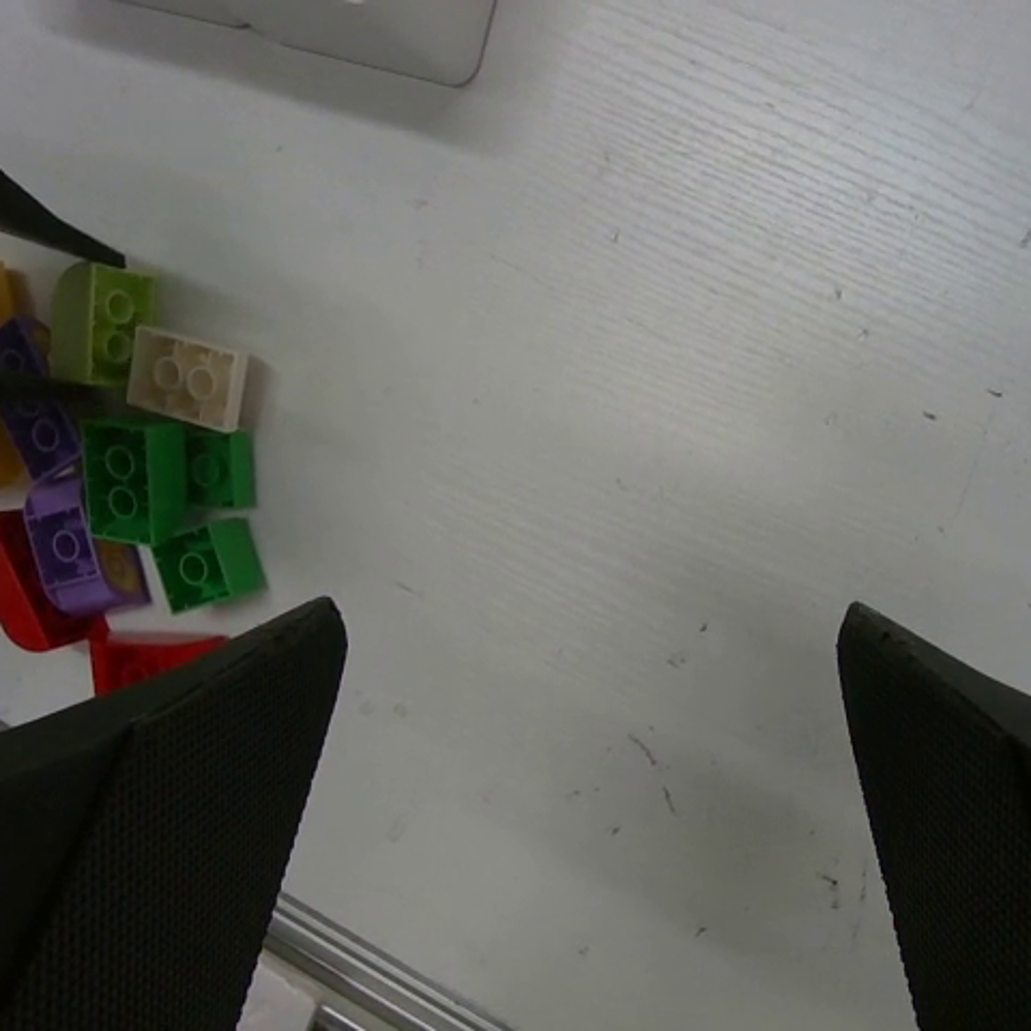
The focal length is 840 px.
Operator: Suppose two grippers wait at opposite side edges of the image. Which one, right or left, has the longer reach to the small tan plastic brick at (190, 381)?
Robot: Right.
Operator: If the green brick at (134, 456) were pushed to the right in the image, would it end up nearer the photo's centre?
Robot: Yes.
